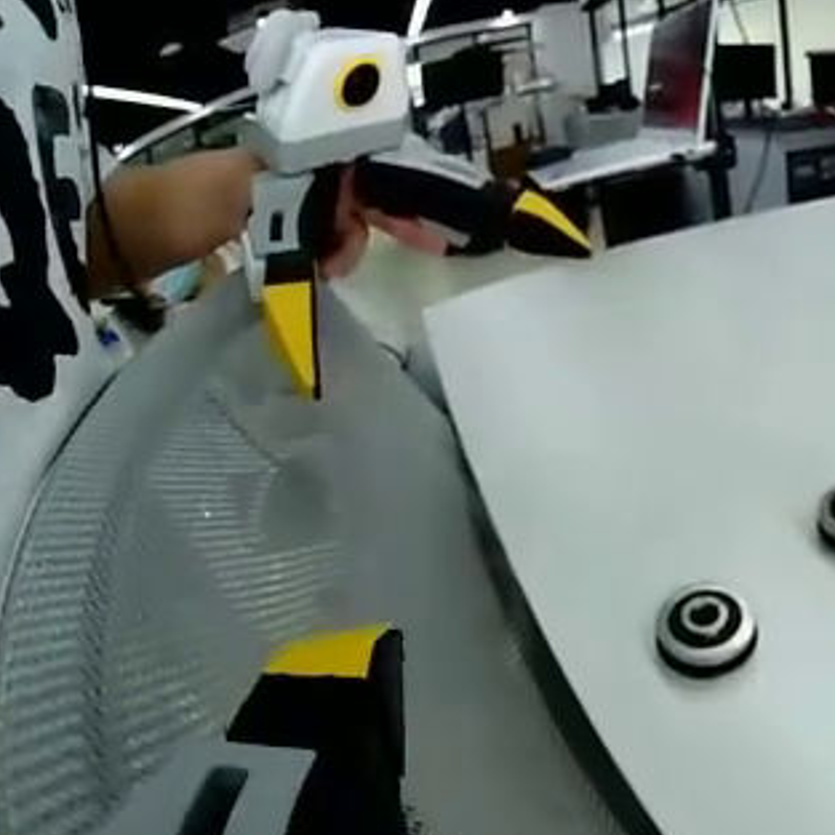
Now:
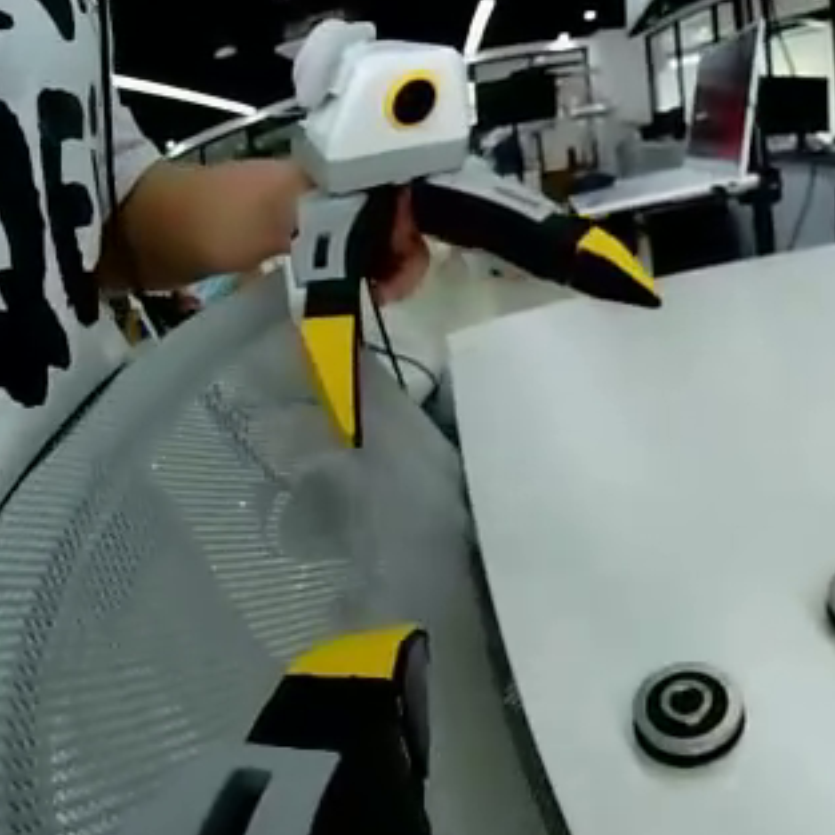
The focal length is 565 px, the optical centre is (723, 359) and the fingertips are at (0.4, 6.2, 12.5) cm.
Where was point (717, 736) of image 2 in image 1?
[735, 646]
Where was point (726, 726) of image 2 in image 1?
[742, 636]
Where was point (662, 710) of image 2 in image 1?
[683, 625]
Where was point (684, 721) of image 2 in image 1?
[704, 633]
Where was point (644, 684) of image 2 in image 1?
[664, 603]
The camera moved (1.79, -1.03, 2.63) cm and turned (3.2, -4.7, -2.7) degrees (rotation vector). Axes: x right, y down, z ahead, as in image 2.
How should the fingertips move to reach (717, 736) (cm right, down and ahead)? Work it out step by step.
In image 1: (735, 646)
Lens distortion: significant, but it mostly cancels in the depth
Corrected for the turn = (735, 646) rotated by (-3.2, 4.7, 2.7) degrees = (768, 690)
Disparity in x = 768 − 717 = 51 px
Pixels from centre = 768 − 723 = 45 px
Depth = (focal length × move right − pixels from centre × move ahead) ÷ disparity = (565 × 1.79 − 45 × 2.63) ÷ 51 = (1011.35 − 118.35) ÷ 51 = 893 ÷ 51 = 17.5 cm
Right of the camera ≈ -0.2 cm
Down from the camera ≈ 13.9 cm
From the fingertips = (right, down, depth) − fingertips = (-0.2, 13.9, 17.5) − (0.4, 6.2, 12.5) = (-0.6, 7.7, 5.0) cm
Would the fingertips close on that exact spot? no
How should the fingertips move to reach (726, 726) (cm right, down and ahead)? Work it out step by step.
In image 1: (742, 636)
Lens distortion: significant, but it mostly cancels in the depth
Corrected for the turn = (742, 636) rotated by (-3.2, 4.7, 2.7) degrees = (776, 680)
Disparity in x = 776 − 726 = 50 px
Pixels from centre = 776 − 723 = 53 px
Depth = (focal length × move right − pixels from centre × move ahead) ÷ disparity = (565 × 1.79 − 53 × 2.63) ÷ 50 = (1011.35 − 139.39) ÷ 50 = 871.96 ÷ 50 = 17.4 cm
Right of the camera ≈ 0.1 cm
Down from the camera ≈ 13.3 cm
From the fingertips = (right, down, depth) − fingertips = (0.1, 13.3, 17.4) − (0.4, 6.2, 12.5) = (-0.3, 7.1, 4.9) cm
Would the fingertips close on that exact spot? no
